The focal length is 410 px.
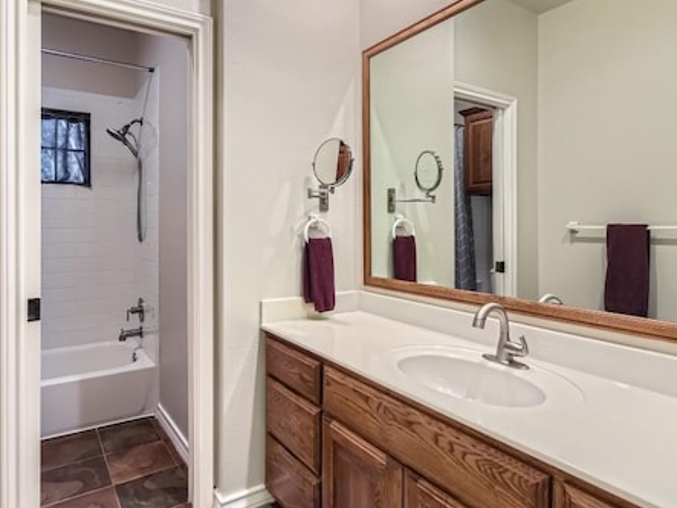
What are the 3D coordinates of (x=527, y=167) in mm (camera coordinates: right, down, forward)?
(646, -309, 1513)

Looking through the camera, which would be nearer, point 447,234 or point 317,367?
point 317,367

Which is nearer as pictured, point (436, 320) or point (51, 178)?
point (436, 320)

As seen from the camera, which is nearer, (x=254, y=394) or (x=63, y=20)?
(x=254, y=394)

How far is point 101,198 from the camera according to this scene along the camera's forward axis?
9.36ft

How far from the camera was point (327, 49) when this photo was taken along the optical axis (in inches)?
75.3

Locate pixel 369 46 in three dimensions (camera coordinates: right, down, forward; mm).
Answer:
(137, -1026, 1977)

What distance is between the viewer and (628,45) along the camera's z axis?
4.10 feet

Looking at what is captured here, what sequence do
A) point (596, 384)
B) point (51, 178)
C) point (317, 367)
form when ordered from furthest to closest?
point (51, 178)
point (317, 367)
point (596, 384)

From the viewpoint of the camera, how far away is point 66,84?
104 inches

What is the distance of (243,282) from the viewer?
1720 mm

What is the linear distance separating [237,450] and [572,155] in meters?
1.69

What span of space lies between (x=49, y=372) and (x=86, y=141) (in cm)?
165

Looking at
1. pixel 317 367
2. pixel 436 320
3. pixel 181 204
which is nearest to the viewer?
pixel 317 367

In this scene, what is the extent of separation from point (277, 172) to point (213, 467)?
1.31 meters

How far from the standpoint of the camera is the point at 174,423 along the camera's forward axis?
2259 millimetres

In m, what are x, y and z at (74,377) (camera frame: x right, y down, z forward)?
(-1.59, 0.74, 2.29)

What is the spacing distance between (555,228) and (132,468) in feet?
7.18

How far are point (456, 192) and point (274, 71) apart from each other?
3.11ft

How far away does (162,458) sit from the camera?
212 cm

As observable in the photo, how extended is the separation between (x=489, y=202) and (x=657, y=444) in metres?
0.92

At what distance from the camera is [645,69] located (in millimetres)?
1224

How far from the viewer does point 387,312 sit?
196 cm
